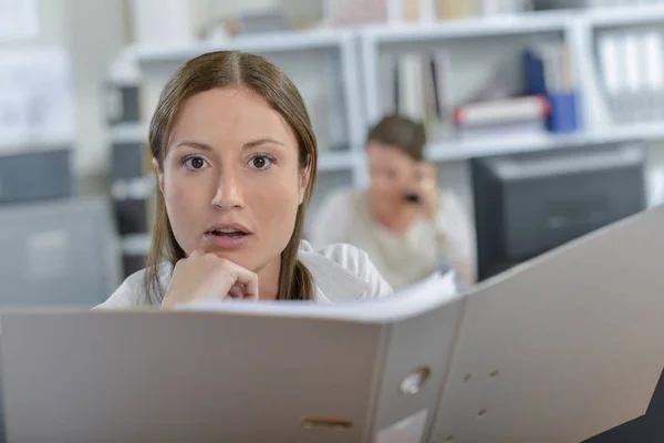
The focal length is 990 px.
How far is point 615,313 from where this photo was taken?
899mm

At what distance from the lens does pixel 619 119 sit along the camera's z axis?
393 cm

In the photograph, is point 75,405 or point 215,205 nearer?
point 75,405

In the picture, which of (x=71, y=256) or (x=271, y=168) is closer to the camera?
(x=271, y=168)

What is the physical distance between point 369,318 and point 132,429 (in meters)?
0.24

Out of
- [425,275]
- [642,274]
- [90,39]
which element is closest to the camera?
[642,274]

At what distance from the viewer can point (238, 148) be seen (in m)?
0.98

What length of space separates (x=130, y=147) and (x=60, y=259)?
60cm

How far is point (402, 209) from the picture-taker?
2873 millimetres

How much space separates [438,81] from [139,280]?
9.66 ft

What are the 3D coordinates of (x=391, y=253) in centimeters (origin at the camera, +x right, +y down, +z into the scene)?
(17, 9, 282)

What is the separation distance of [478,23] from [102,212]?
1623 mm

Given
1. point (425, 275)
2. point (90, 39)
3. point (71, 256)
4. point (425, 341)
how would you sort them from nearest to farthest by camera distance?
point (425, 341)
point (425, 275)
point (71, 256)
point (90, 39)

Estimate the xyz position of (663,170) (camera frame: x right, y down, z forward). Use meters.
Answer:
(1.41, -0.22, 4.21)

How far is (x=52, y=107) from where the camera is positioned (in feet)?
13.9

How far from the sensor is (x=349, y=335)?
0.74 meters

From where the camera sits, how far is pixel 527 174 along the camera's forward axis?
5.58ft

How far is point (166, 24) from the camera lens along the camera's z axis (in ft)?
12.7

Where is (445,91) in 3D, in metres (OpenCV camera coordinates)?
(0.45, -0.51, 3.91)

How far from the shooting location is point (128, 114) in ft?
12.5

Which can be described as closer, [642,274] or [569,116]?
[642,274]

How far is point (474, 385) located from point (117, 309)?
1.00 feet

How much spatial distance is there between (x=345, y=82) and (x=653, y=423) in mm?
2978
